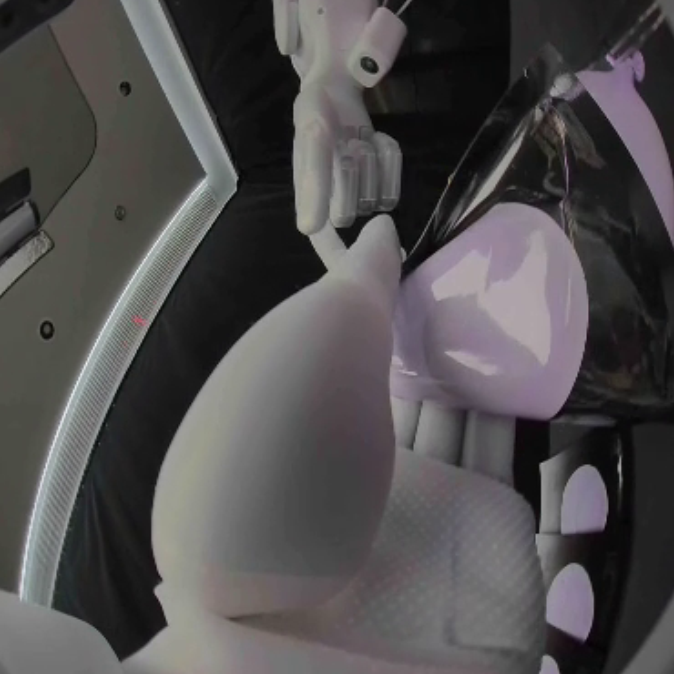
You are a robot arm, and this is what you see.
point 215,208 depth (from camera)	151.6 centimeters
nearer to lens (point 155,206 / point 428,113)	point 428,113
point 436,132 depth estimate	101.2 centimeters
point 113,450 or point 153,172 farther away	point 153,172
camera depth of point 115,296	101.9 centimeters
